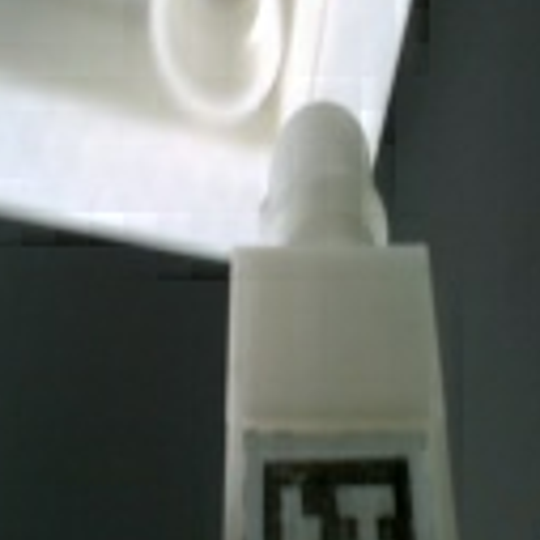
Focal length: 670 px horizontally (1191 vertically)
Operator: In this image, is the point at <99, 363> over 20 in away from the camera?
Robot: no
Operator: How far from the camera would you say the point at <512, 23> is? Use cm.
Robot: 20.8 cm from the camera.
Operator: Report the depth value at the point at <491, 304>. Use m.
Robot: Roughly 0.257 m.
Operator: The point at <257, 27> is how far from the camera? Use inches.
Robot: About 7.2 in from the camera.
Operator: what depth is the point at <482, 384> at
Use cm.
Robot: It's 27.7 cm away.
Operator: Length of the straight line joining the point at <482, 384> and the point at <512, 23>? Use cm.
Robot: It's about 10.0 cm.
